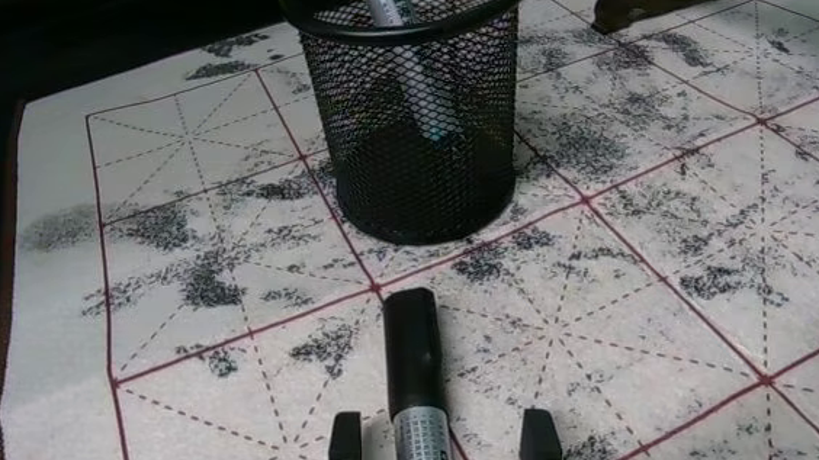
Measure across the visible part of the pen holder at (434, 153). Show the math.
Actual span ≈ 7.8 cm
Edge pixels: (308, 69), (516, 86)
Span in pixels = √((516 - 308)² + (86 - 69)²) = 209 px
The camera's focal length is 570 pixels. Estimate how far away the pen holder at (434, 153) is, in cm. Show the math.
Distance from the camera = focal length × actual span / span in pixels = 570 × 7.8 / 209 = 21.3 cm
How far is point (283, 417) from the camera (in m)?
0.194
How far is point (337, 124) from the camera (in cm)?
21.3
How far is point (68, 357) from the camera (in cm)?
21.8
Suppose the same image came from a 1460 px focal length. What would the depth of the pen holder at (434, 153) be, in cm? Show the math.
Distance from the camera = focal length × actual span / span in pixels = 1460 × 7.8 / 209 = 54.5 cm
